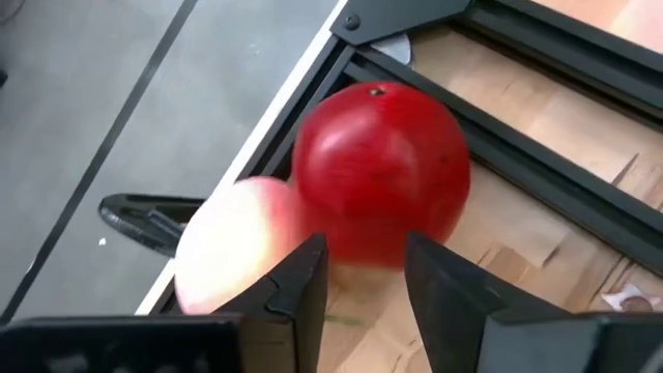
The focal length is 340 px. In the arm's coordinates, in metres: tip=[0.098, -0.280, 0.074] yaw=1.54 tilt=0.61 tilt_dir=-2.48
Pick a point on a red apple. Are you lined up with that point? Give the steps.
Red apple: pixel (382, 177)
Spot straight below the gripper: (389, 239)
Gap right in the image: about 0.000 m
Gap up in the image: about 0.023 m
Image right, in the arm's axes = (cos(yaw), sin(yaw)) = (cos(1.54), sin(1.54)) = (0.031, 1.000)
Image up, in the arm's axes = (-sin(yaw), cos(yaw)) = (-1.000, 0.031)
Move = gap right * image right + gap up * image up = 0.000 * (0.031, 1.000) + 0.023 * (-1.000, 0.031) = (-0.023, 0.001) m
Target = tip + move = (0.098, -0.280) + (-0.023, 0.001) = (0.075, -0.279) m
Length of the move = sqrt((-0.023)^2 + 0.001^2) = 0.023 m
Lined up (within 0.02 m)? 0.023 >= 0.02, so no
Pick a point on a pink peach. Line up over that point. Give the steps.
Pink peach: pixel (233, 244)
Spot straight below the gripper: (389, 239)
Gap right in the image: about -0.068 m
Gap up in the image: about -0.004 m
Image right, in the arm's axes = (cos(yaw), sin(yaw)) = (cos(1.54), sin(1.54)) = (0.031, 1.000)
Image up, in the arm's axes = (-sin(yaw), cos(yaw)) = (-1.000, 0.031)
Move = gap right * image right + gap up * image up = -0.068 * (0.031, 1.000) + (-0.004) * (-1.000, 0.031) = (0.002, -0.068) m
Target = tip + move = (0.098, -0.280) + (0.002, -0.068) = (0.100, -0.348) m
Length of the move = sqrt(0.002^2 + (-0.068)^2) = 0.068 m
Already lined up (within 0.02 m)? 0.068 >= 0.02, so no
